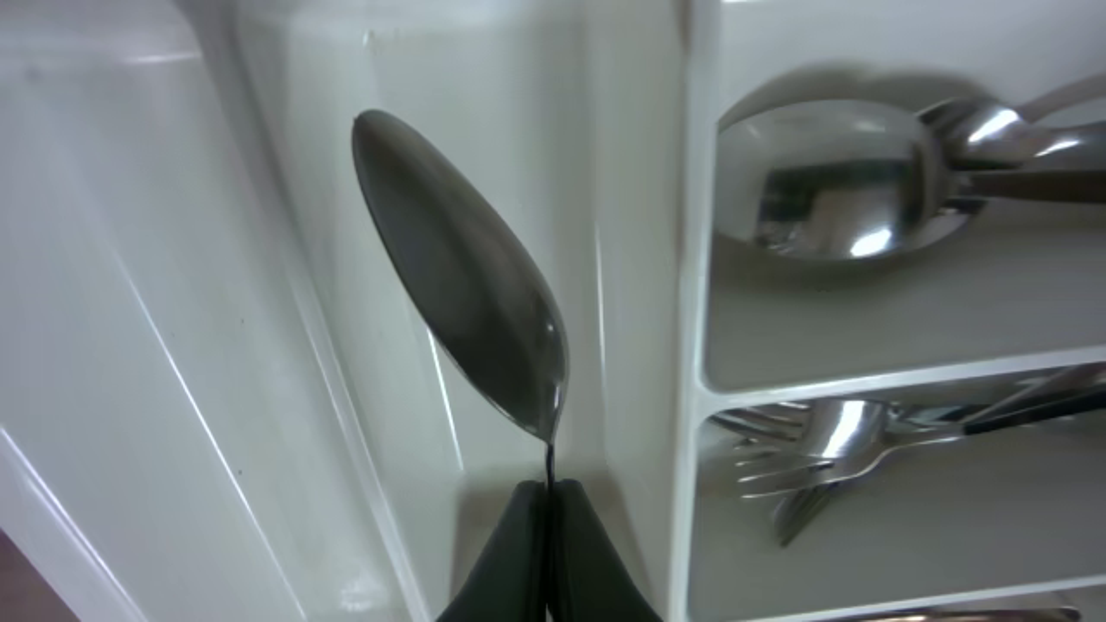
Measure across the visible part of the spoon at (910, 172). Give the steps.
Physical size: about 3.6 cm
Endpoints: (910, 114), (910, 249)
Size in the image = 249 - 114 = 135 px
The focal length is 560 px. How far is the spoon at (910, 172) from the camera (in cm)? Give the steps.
Distance = focal length * physical size / size in the image = 560 * 3.6 / 135 = 14.9 cm
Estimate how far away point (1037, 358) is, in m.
0.141
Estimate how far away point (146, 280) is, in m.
0.159
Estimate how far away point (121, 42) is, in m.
0.125
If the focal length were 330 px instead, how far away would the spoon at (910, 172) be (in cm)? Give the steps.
Distance = focal length * physical size / size in the image = 330 * 3.6 / 135 = 8.8 cm
